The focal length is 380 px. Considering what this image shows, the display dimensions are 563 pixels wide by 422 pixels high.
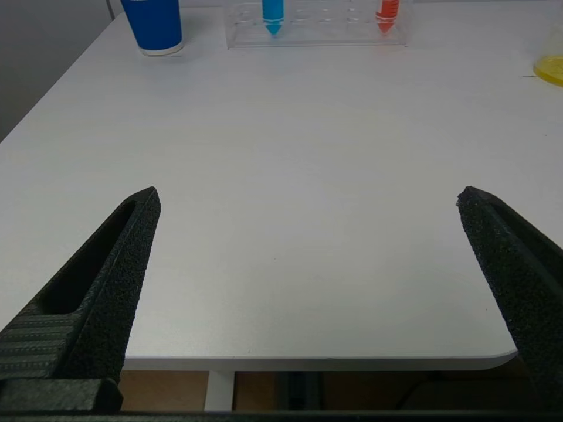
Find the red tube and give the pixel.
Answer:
[388,13]

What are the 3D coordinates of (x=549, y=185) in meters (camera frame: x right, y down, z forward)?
(0.239, -0.023, 0.335)

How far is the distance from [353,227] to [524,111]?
0.264 metres

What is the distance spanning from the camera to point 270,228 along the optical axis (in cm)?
30.7

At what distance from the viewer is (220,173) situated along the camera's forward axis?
0.354 m

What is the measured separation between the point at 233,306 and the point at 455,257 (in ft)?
0.548

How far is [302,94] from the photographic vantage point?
17.39 inches

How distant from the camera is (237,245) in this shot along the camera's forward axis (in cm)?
29.5

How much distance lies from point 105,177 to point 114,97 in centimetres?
14.5

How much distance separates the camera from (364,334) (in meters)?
0.244

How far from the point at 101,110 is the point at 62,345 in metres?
0.428

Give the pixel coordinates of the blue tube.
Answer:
(272, 14)

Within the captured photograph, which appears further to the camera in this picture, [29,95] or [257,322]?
[29,95]

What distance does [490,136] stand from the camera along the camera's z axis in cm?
38.2

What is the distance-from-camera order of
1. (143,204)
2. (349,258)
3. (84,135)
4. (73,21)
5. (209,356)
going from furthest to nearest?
(73,21), (84,135), (349,258), (209,356), (143,204)

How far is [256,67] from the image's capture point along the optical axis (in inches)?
19.11

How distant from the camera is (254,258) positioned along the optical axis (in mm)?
287

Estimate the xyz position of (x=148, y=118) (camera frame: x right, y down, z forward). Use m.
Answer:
(-0.149, -0.104, 0.422)

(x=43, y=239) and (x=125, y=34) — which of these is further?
(x=125, y=34)
